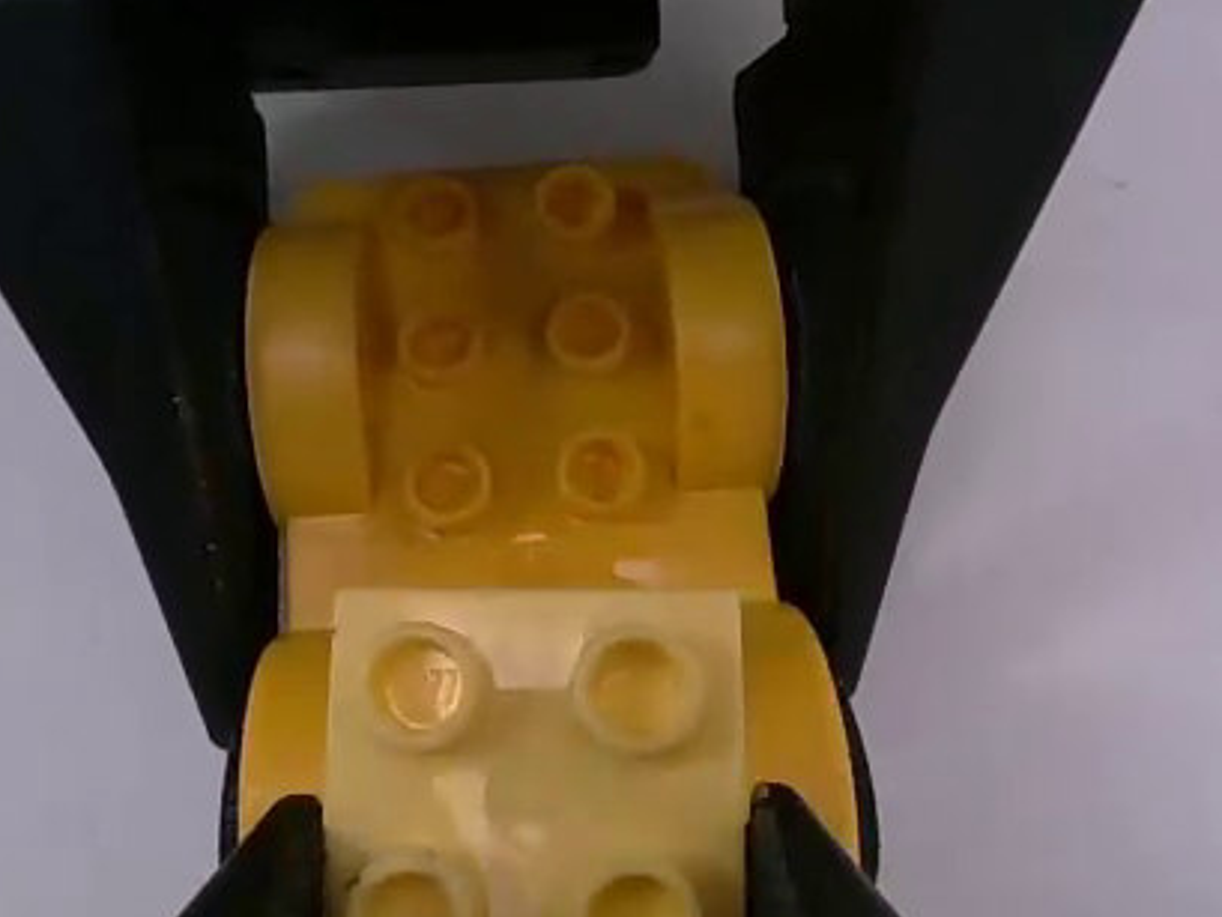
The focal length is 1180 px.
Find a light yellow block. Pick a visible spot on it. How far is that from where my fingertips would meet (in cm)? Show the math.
Where the fingertips would meet: at (529, 861), depth ≈ 9.5 cm
Light yellow block: at (533, 748), depth ≈ 8.9 cm
Ahead = object depth - fingertip depth = 8.9 - 9.5 = -0.6 cm
Right of the fingertips ≈ 0.0 cm
Down from the fingertips ≈ -1.1 cm
Distance = sqrt(ahead^2 + right^2 + down^2) = sqrt((-0.6)^2 + 0.0^2 + (-1.1)^2) = 1.3 cm
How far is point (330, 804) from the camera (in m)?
0.089
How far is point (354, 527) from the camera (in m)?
0.120
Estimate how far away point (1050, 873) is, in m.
0.129
